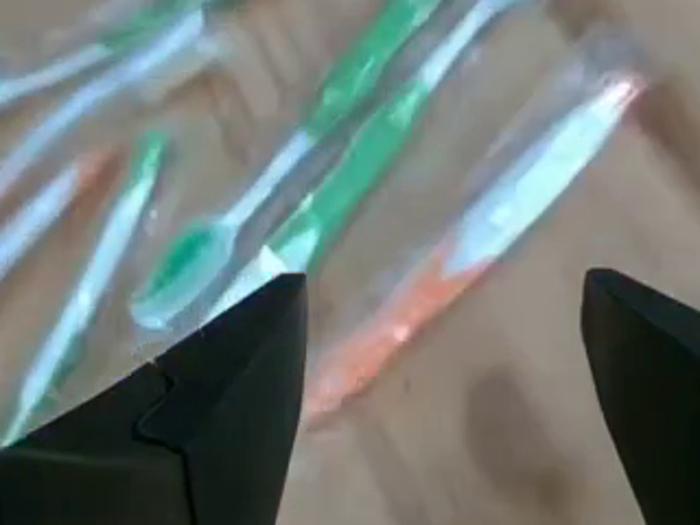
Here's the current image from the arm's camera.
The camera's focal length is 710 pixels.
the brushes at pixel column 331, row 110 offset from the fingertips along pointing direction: 10 cm.
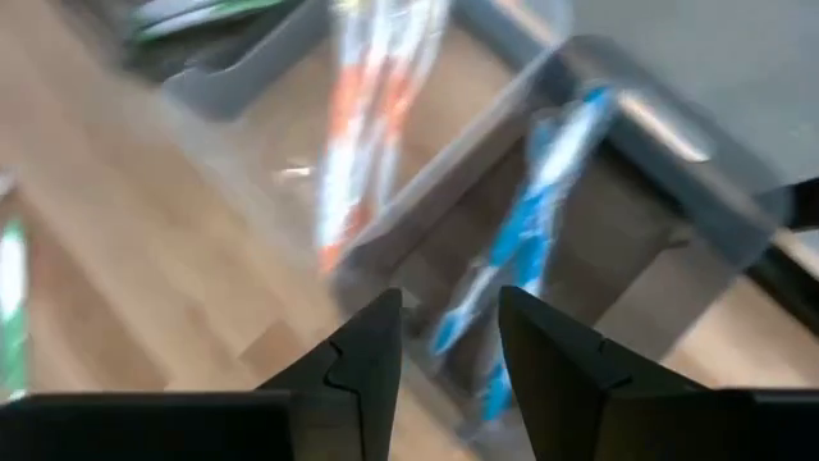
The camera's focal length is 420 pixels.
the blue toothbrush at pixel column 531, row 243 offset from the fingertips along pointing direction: 12 cm.
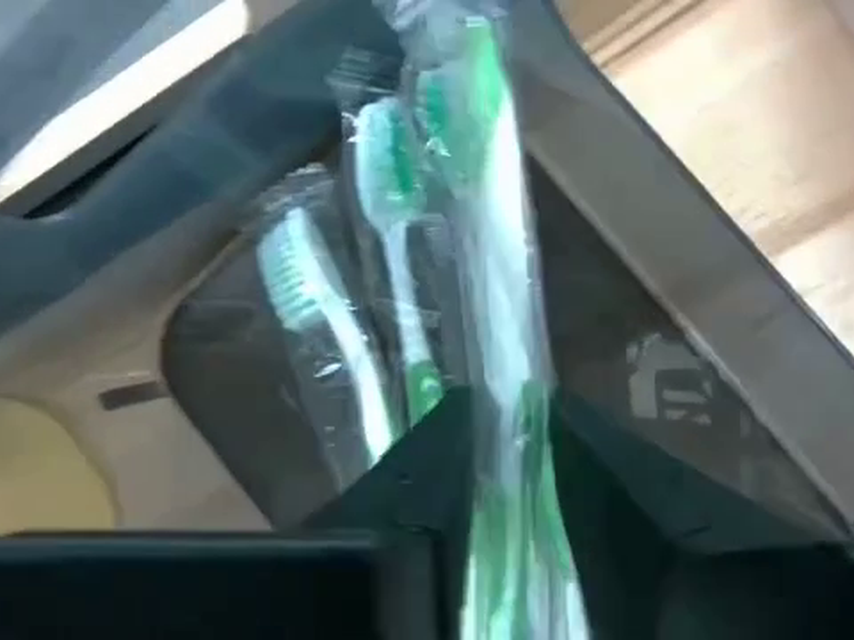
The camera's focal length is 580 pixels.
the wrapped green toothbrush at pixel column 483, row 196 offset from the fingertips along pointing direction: 2 cm.
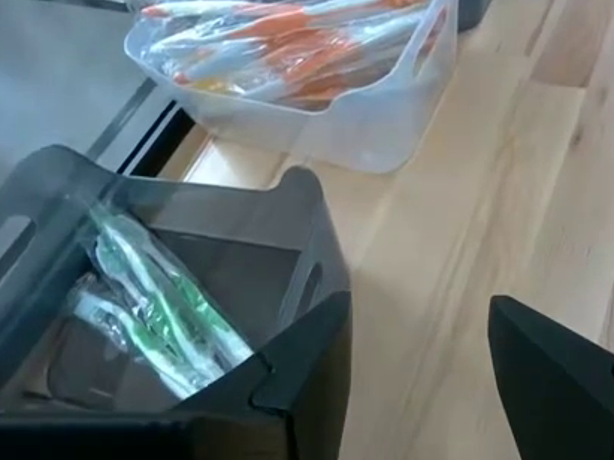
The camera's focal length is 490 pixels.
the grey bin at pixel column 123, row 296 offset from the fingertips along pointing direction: 16 cm.
